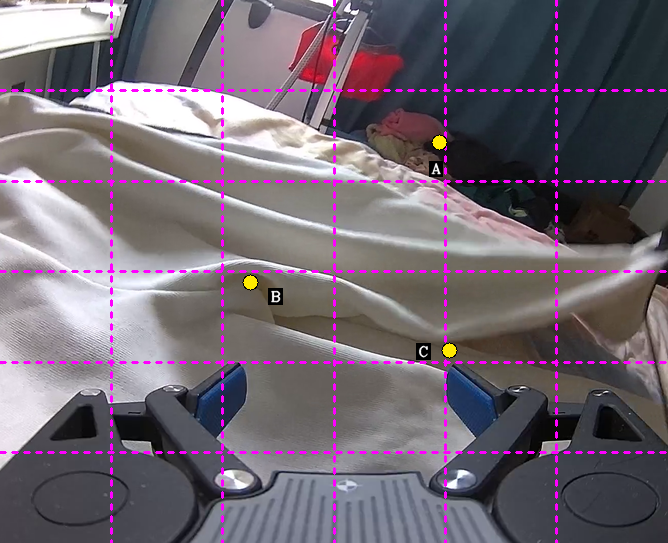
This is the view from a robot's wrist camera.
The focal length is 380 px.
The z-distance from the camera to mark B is 24.2 centimeters.
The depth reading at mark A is 131.4 centimeters.
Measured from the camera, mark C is 28.3 centimeters away.
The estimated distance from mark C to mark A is 120.2 centimeters.
